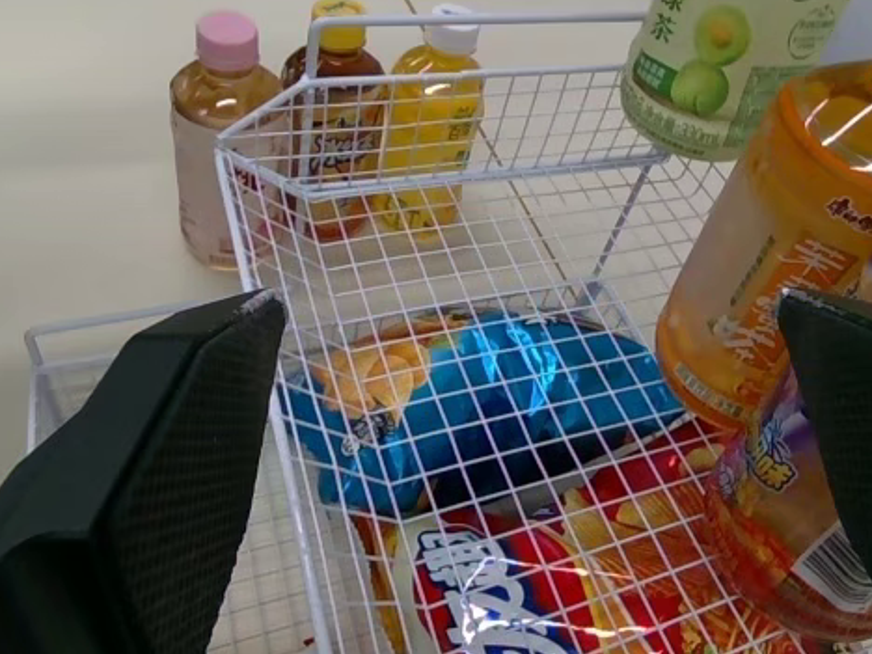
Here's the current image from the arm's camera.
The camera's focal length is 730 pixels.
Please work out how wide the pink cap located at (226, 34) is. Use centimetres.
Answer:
About 3.0cm
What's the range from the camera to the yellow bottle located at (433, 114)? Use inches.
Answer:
About 17.1in
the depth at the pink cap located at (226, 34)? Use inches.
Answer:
About 14.7in
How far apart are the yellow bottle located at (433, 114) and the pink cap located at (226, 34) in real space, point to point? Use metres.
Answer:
About 0.124m
